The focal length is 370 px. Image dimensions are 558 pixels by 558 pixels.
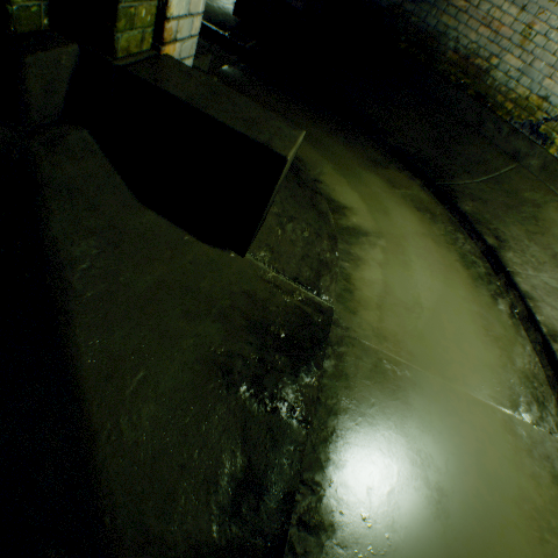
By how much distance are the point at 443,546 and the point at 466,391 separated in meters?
0.88

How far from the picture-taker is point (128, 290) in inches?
52.3

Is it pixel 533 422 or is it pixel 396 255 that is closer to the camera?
pixel 533 422

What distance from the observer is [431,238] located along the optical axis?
319cm

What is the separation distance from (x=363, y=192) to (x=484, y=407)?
1.98 m

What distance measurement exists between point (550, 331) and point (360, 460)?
2020mm

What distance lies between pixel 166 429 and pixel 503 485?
159 centimetres

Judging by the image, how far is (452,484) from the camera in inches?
62.2

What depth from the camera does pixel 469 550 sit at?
1401mm

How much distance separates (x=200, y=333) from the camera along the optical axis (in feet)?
4.63

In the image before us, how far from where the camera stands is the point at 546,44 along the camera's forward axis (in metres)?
4.17

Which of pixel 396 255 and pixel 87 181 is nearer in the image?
pixel 87 181

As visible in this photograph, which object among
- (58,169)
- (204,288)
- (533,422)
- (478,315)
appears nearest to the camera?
(58,169)

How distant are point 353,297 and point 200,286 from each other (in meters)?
1.02

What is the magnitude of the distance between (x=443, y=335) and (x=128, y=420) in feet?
6.28

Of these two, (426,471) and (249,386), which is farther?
(426,471)

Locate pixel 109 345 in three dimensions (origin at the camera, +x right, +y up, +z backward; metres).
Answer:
(-0.54, -0.21, -1.19)

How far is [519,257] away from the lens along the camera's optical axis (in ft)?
10.9

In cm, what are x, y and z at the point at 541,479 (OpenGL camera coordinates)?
(132, -102, -180)

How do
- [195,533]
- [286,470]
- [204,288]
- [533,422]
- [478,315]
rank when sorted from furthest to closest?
[478,315] → [533,422] → [204,288] → [286,470] → [195,533]

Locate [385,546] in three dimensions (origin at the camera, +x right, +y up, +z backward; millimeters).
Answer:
(384, -970, -1293)

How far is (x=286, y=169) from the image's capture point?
163cm

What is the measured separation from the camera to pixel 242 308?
1.60m
